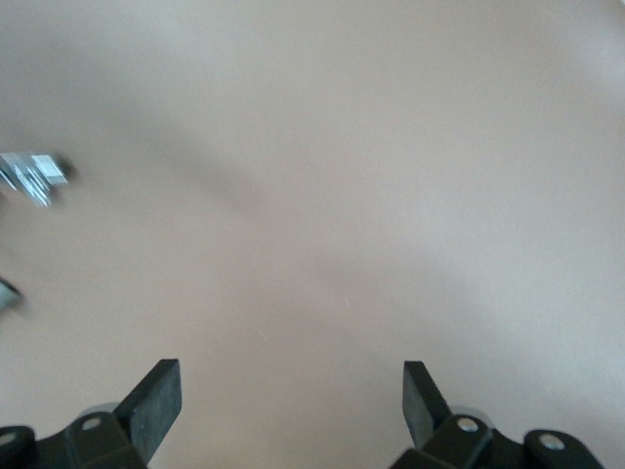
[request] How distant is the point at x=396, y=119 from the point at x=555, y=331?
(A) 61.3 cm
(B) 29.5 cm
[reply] (B)
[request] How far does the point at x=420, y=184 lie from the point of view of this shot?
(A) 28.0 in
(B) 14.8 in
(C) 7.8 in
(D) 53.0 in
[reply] (B)
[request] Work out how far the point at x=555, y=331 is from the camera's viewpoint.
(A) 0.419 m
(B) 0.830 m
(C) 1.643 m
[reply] (A)
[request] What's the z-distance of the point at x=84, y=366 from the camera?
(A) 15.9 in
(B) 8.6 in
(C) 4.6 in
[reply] (A)
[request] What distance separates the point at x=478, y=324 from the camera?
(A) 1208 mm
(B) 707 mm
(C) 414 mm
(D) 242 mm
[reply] (C)
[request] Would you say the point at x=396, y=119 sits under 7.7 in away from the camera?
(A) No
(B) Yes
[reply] (A)
